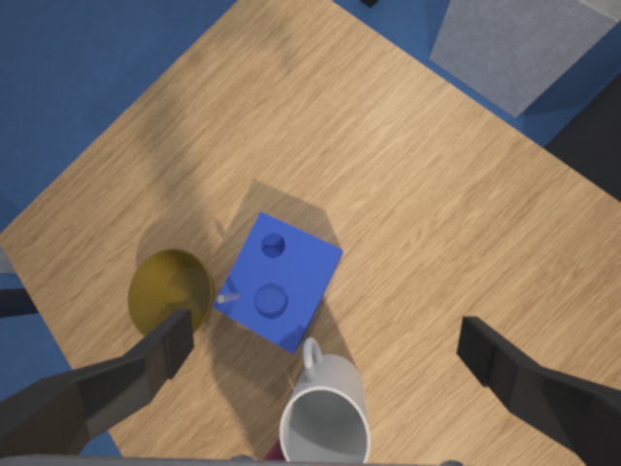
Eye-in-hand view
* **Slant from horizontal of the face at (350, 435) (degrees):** 90
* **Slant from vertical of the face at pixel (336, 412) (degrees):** 90
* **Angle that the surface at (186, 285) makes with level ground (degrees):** 0
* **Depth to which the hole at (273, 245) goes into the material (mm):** 16
